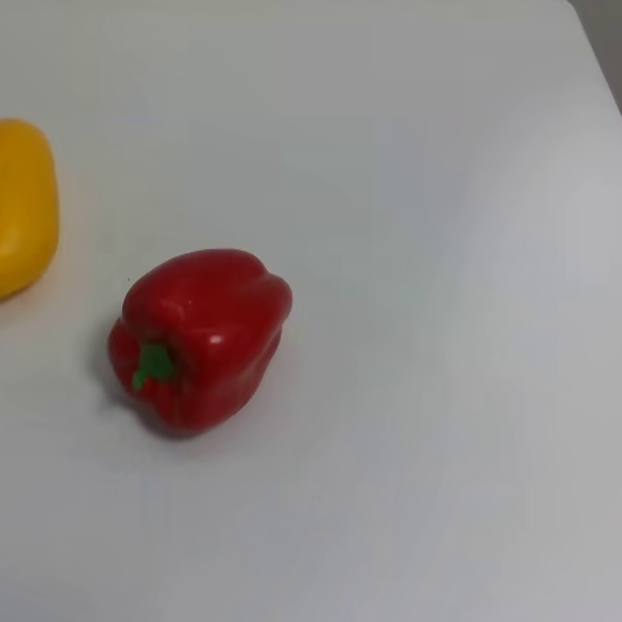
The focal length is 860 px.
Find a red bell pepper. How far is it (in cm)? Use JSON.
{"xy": [196, 334], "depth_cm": 37.3}
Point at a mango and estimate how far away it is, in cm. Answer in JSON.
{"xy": [0, 179], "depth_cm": 46.8}
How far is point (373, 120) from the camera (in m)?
0.58
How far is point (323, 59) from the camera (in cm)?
62.4
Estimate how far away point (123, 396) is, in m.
0.43
